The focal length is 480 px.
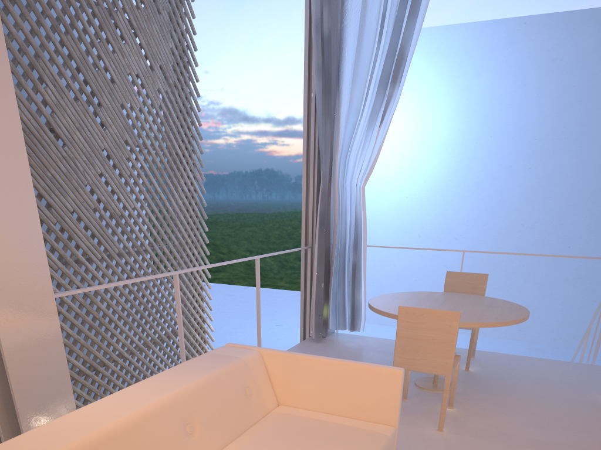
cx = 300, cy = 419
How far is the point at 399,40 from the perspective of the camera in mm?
2098

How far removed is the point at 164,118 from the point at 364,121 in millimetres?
2472

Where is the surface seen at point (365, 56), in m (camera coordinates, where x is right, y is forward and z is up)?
(0.29, 2.14, 1.61)

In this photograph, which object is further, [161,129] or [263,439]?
[161,129]

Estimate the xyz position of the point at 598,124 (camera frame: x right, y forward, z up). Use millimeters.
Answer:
(4108, 6647, 4058)

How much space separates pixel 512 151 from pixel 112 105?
614 centimetres

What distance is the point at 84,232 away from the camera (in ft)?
10.7

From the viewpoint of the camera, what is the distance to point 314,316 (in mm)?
2560

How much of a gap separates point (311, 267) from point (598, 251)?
6542 mm

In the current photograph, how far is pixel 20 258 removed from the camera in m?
1.01

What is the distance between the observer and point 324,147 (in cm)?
227

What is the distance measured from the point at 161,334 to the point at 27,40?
6.91 ft

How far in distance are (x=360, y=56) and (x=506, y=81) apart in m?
6.32

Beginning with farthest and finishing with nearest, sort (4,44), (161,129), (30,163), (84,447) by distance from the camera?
(161,129), (30,163), (4,44), (84,447)

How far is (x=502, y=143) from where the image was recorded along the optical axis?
23.6ft

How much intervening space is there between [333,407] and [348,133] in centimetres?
169

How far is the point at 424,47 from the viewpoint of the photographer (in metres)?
7.14

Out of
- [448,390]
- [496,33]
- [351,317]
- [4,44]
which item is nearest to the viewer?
[4,44]

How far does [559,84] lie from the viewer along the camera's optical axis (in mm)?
6662

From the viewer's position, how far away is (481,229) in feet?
25.3

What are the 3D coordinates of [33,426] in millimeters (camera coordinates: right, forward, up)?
(-614, 1112, -17)

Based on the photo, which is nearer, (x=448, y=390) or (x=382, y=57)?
(x=448, y=390)

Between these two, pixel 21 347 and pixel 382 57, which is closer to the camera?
pixel 21 347
